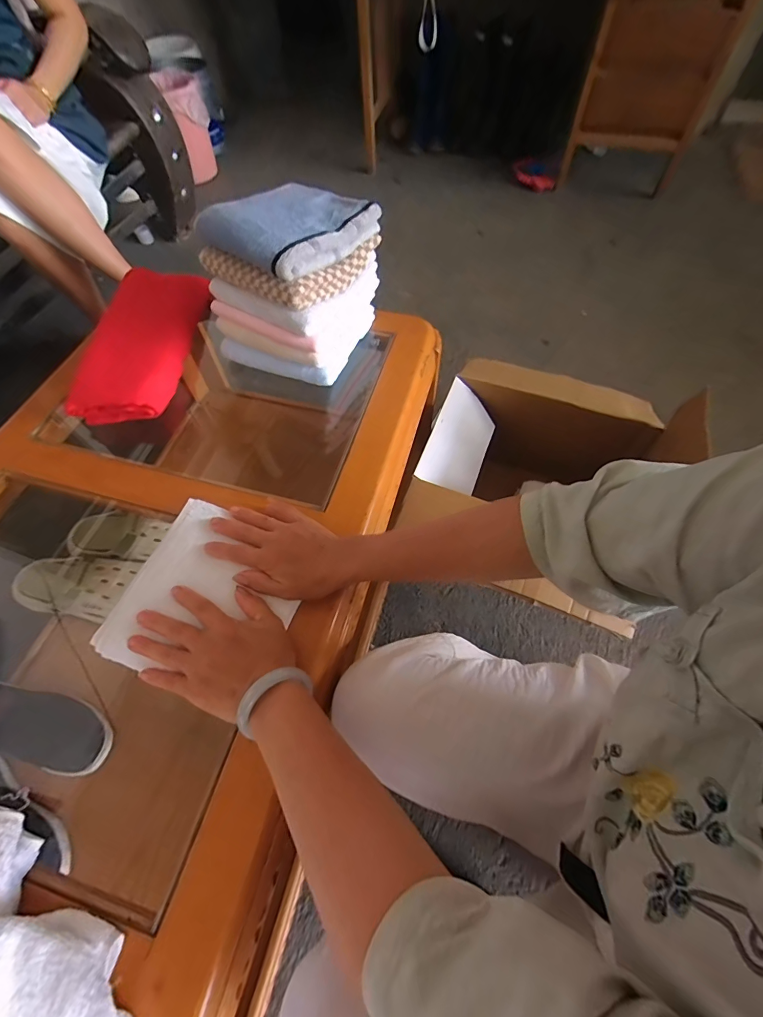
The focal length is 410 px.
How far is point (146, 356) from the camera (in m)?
0.612
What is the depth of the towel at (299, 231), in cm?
53.5
